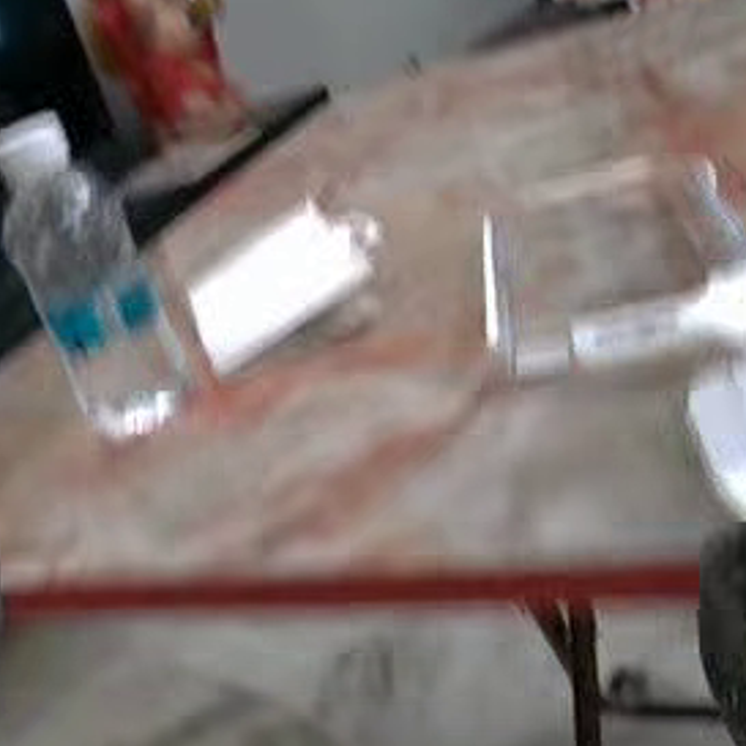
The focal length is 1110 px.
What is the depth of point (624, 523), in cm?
32.4
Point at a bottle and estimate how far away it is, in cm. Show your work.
Pixel: (64, 233)
Edge pixels: (13, 127), (159, 424)
Apparent span = √((159 − 13)² + (424 − 127)²) = 331 px
Actual span ≈ 14.0 cm
Distance from the camera = focal length × actual span ÷ apparent span = 1110 × 14.0 ÷ 331 = 46.9 cm
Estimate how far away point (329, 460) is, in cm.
42.7
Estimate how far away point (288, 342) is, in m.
0.550
